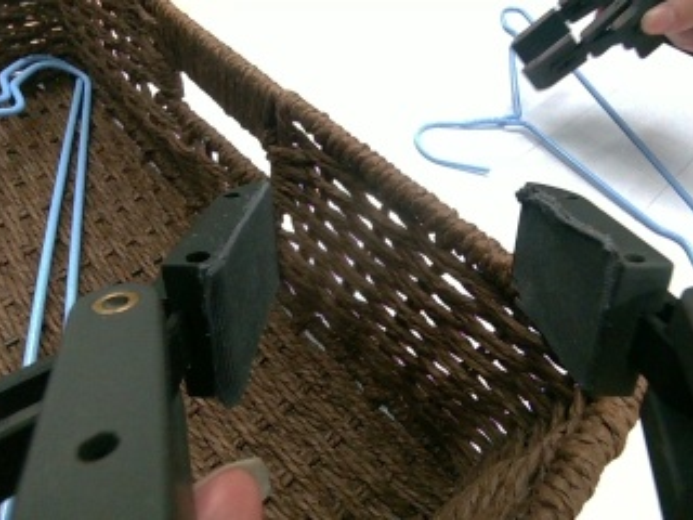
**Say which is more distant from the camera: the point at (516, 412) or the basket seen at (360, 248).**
basket seen at (360, 248)

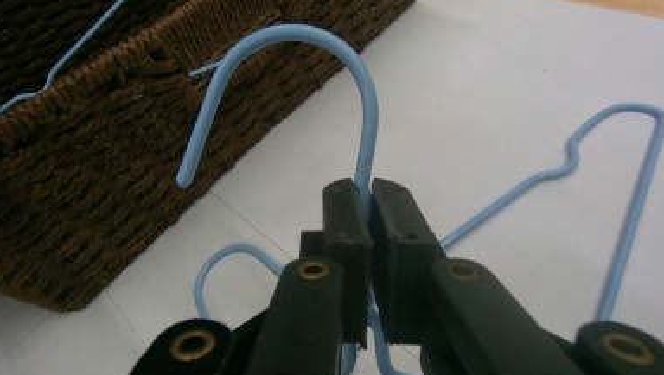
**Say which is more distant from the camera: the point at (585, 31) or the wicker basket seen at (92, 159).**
point at (585, 31)

